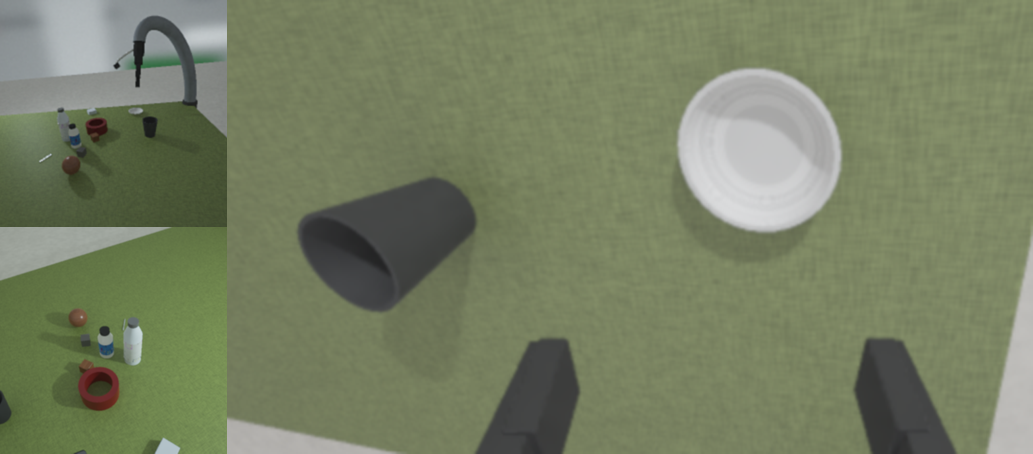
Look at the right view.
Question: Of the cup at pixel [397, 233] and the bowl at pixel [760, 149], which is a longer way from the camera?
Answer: the cup

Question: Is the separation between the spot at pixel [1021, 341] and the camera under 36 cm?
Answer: no

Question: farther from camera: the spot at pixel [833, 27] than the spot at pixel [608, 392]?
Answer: no

